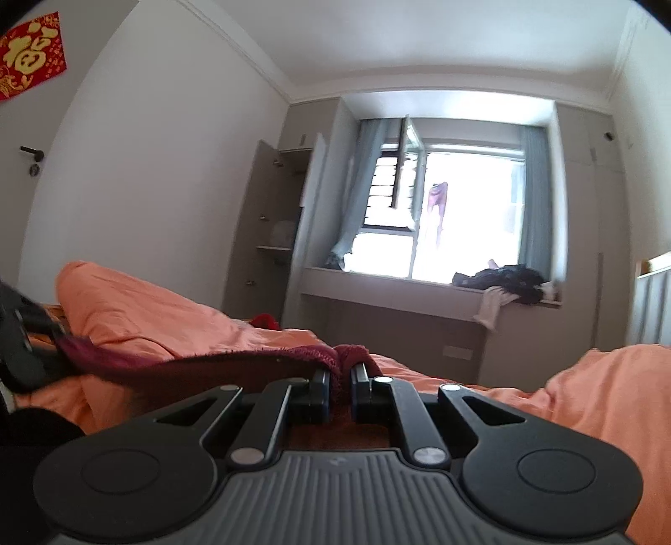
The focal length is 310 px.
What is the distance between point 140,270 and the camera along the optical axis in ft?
5.108

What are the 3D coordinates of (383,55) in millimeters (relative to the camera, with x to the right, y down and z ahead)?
(358, -1829, 1895)

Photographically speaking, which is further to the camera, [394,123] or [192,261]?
[394,123]

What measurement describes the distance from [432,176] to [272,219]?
1.510 m

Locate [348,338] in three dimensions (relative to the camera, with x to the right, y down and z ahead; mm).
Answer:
(82, 412, 2528)

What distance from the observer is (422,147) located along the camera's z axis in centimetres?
251.5

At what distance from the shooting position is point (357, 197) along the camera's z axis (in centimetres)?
250.3

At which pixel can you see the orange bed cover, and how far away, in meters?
(587, 402), 0.378 meters

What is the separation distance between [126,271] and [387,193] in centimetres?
217.3

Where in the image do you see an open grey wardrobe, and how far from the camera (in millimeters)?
(273, 234), 2514 millimeters

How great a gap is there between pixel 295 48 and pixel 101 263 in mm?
2121

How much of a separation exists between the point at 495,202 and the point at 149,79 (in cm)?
280.7

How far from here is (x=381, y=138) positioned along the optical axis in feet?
8.404

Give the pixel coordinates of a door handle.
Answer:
[36, 153]

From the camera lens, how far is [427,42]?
1.638 metres

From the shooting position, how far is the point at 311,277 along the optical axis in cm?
217.3

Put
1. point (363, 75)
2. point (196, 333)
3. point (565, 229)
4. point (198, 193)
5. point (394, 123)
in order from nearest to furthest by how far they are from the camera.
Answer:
point (196, 333)
point (565, 229)
point (198, 193)
point (363, 75)
point (394, 123)

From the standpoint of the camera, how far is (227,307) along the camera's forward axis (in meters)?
2.246

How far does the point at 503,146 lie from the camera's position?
2.165 m

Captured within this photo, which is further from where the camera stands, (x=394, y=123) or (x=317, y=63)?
(x=394, y=123)

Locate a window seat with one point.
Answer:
(420,293)
